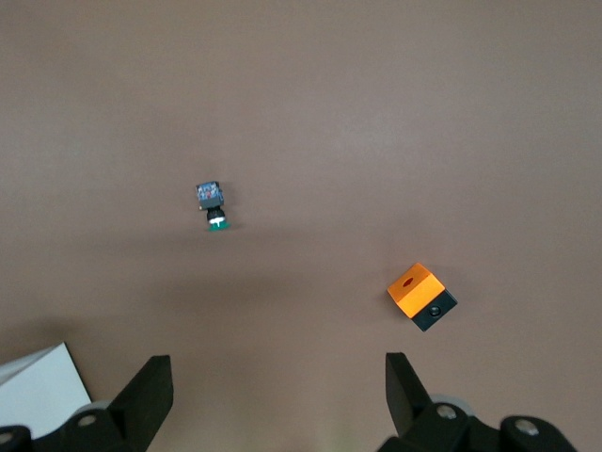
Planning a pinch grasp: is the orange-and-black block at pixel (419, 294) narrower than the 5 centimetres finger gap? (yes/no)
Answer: No
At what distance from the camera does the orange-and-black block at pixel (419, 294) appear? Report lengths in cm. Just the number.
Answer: 55.8
